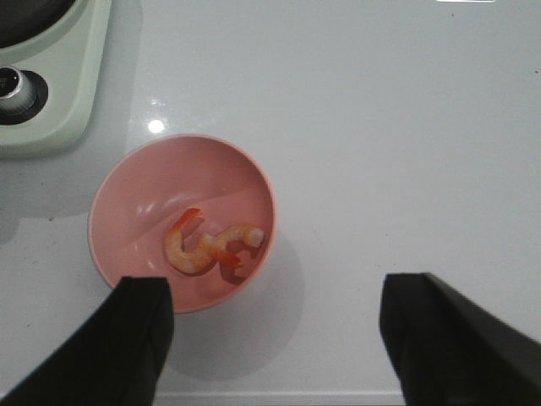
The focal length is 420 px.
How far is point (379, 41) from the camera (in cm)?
43.9
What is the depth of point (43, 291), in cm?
34.2
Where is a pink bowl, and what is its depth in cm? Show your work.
Pixel: (173, 173)
Endpoints: (100, 187), (267, 252)
Size in pixels = sqrt((267 - 100)^2 + (252 - 187)^2) = 179 px
Physical size: about 13.4 cm
Distance = focal length * physical size / size in pixels = 420 * 13.4 / 179 = 31.4 cm
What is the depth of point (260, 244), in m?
0.322
